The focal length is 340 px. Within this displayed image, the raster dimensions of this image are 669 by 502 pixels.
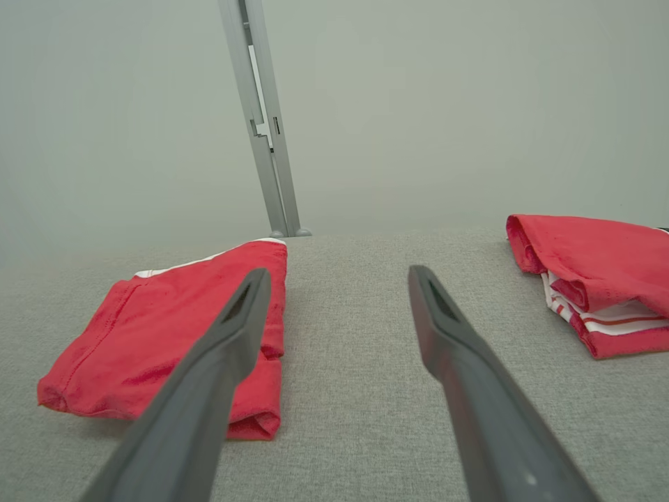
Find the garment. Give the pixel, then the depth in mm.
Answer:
(159, 342), 250 mm

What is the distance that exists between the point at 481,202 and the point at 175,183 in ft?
2.324

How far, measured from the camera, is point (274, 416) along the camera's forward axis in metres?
0.219

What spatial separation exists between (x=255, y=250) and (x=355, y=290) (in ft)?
0.356

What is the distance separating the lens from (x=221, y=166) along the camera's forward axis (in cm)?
78.3

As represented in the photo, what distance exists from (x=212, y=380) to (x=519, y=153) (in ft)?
2.620

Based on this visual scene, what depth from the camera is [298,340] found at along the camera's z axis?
0.967 ft

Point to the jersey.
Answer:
(633, 272)

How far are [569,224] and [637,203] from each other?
56.9 centimetres

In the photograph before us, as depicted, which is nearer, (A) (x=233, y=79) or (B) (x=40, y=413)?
(B) (x=40, y=413)

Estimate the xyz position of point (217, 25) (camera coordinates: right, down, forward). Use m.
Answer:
(-0.225, -0.435, 0.650)

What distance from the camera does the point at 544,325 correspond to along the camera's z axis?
281mm

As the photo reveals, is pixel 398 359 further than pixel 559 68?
No

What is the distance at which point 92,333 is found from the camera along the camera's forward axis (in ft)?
0.856

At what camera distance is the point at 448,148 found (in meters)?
0.723

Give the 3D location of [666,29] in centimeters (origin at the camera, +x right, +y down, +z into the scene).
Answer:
(59.7, -39.8, 59.1)

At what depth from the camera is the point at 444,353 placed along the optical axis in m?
0.081

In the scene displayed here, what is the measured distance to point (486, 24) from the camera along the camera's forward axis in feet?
2.015

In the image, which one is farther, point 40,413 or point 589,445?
point 40,413
